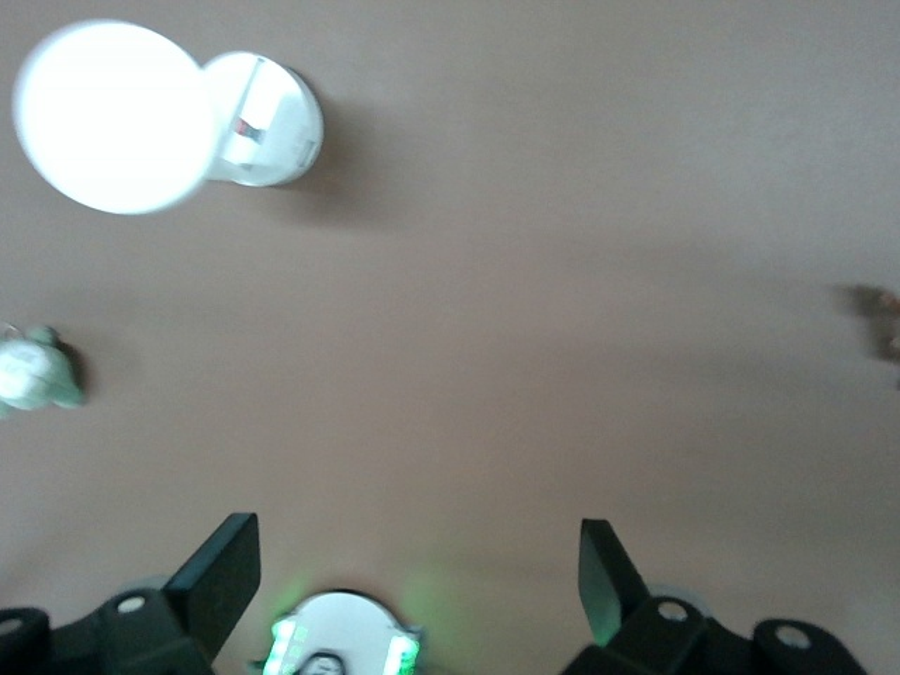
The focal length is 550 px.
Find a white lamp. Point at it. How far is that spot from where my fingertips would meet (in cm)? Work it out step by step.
Where the fingertips would meet: pixel (420, 549), depth ≈ 16.4 cm
White lamp: pixel (127, 125), depth ≈ 33.6 cm
Forward = object depth − fingertip depth = 33.6 − 16.4 = 17.2 cm
Right of the fingertips ≈ -19.3 cm
Down from the fingertips ≈ -19.8 cm
Distance = √(forward² + right² + down²) = √(17.2² + (-19.3)² + (-19.8)²) = 32.6 cm
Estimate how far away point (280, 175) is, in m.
0.523
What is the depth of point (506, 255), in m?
0.565
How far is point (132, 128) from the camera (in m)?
0.337
